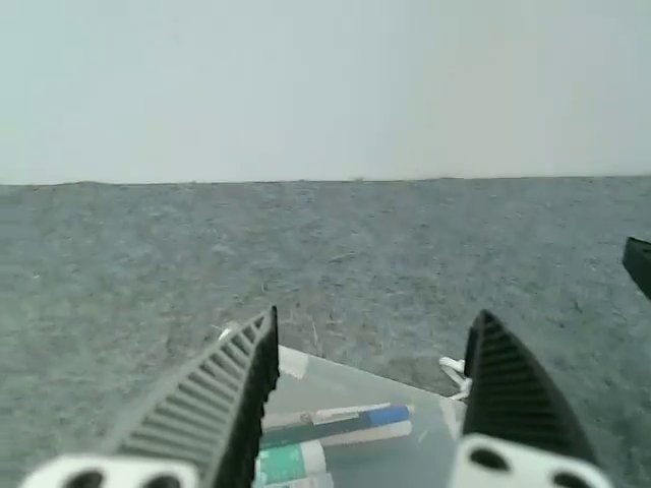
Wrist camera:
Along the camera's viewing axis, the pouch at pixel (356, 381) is 28.7 centimetres out.
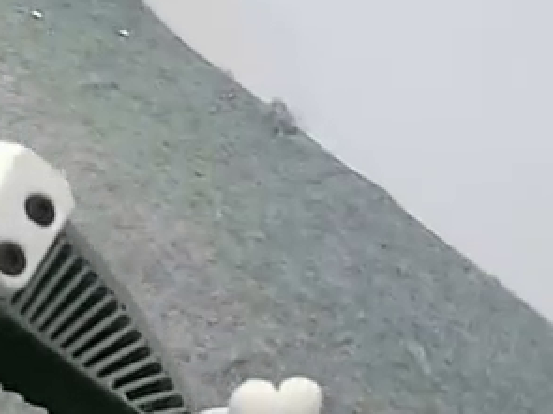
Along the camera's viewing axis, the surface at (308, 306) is 45.4 centimetres out.
